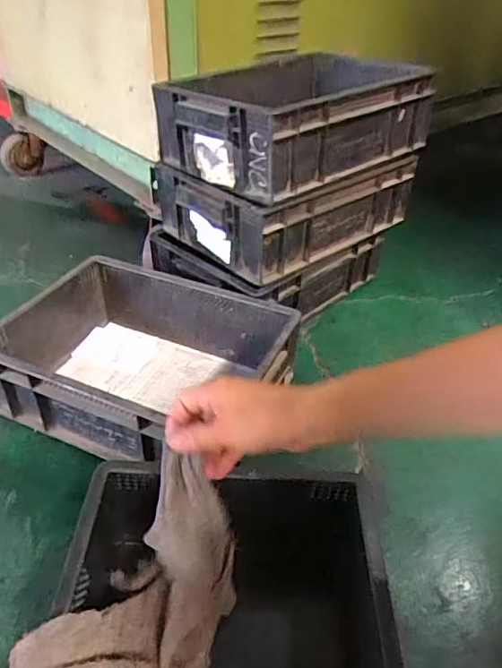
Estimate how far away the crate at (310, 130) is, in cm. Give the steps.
Endpoints: (159, 157), (433, 97)
Actual size ≈ 41.6 cm
Size in pixels = √((433 - 159)² + (157 - 97)²) = 280 px
Focal length ≈ 530 px
Distance from the camera = focal length · actual size / size in pixels = 530 · 41.6 / 280 = 78.7 cm
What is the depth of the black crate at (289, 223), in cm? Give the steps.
Endpoints: (161, 222), (405, 212)
Actual size ≈ 38.8 cm
Size in pixels = √((405 - 161)² + (222 - 212)²) = 244 px
Distance from the camera = focal length · actual size / size in pixels = 530 · 38.8 / 244 = 84.3 cm
